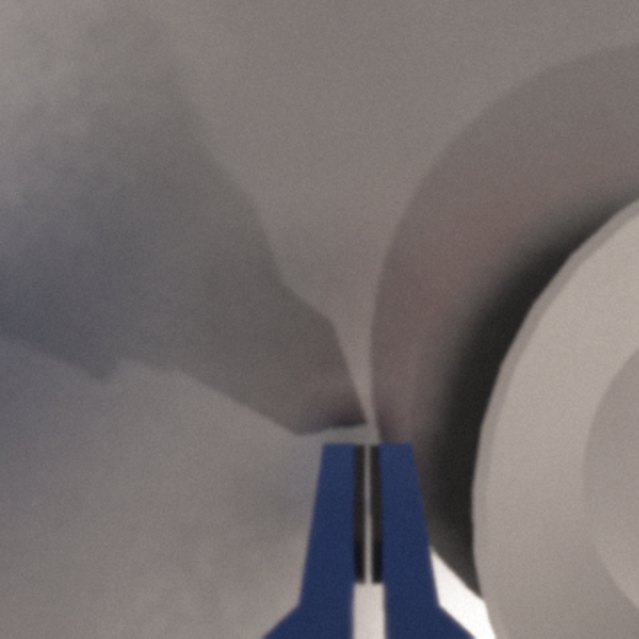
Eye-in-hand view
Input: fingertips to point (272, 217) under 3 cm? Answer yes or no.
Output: No.
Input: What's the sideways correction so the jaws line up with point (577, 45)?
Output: The side offset from the fingertips to point (577, 45) works out to 5.6 cm right.
